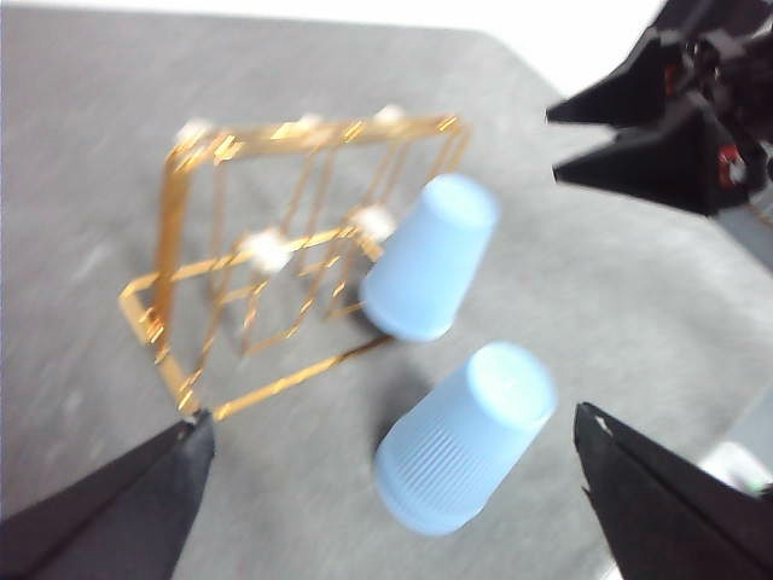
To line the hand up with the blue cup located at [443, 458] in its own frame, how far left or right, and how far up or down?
2.7 cm to the right, 13.3 cm down
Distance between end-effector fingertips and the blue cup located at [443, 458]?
~21.0 cm
